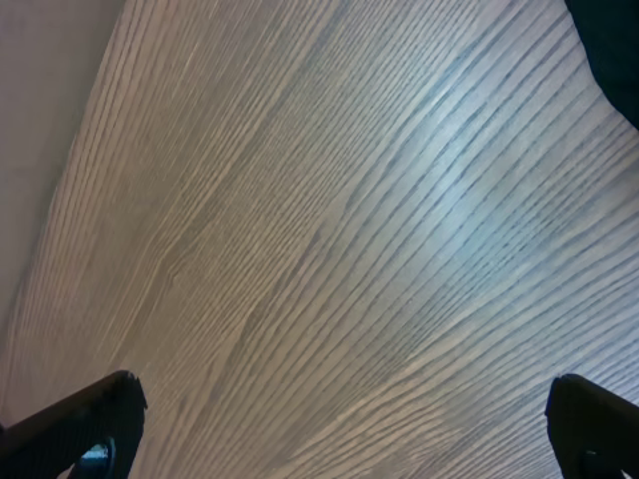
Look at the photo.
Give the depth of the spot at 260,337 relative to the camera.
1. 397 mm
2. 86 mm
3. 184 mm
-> 1
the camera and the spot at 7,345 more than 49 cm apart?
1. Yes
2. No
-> 1
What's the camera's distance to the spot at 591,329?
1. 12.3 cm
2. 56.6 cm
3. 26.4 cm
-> 3
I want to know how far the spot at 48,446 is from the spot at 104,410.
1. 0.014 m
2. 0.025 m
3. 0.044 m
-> 1
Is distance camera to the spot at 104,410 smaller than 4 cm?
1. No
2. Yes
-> 1
